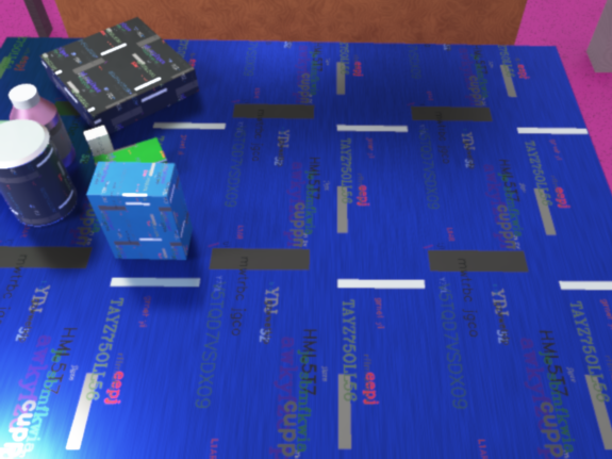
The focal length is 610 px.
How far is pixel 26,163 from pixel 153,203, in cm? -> roughly 15.3 centimeters
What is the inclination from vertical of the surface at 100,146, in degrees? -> roughly 0°
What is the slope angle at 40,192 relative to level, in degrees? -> roughly 90°
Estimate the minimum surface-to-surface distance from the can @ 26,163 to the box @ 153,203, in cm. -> roughly 7.1 centimeters
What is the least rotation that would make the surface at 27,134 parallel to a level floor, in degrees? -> roughly 0°
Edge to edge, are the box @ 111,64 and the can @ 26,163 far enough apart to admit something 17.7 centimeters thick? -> no
